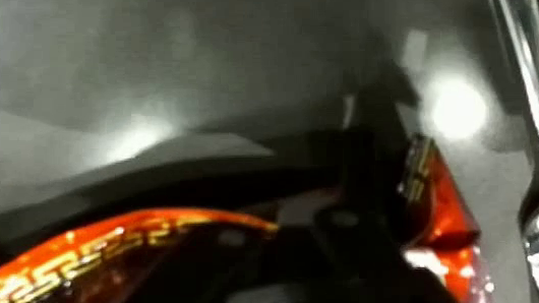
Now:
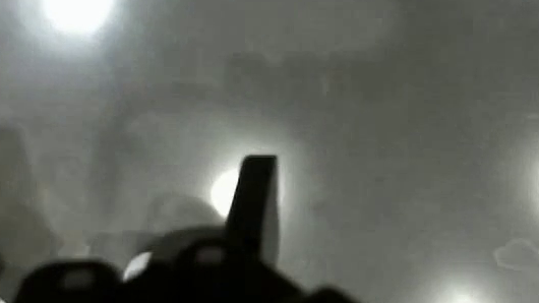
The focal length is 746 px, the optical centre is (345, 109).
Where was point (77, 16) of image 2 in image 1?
out of view
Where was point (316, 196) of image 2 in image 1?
hidden
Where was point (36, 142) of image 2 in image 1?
out of view
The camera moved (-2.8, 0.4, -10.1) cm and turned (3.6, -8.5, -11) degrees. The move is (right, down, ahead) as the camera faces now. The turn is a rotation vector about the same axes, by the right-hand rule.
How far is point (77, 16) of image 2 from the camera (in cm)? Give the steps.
In image 1: out of view, so can't triangulate
Depth: about 27.7 cm
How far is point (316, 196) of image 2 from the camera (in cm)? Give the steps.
In image 1: hidden, so can't triangulate
Depth: about 30.4 cm
